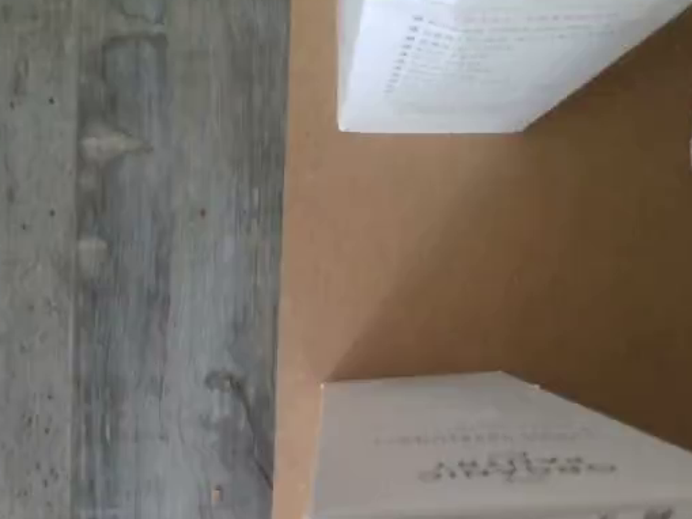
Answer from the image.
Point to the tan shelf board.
(x=438, y=262)
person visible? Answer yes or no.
no
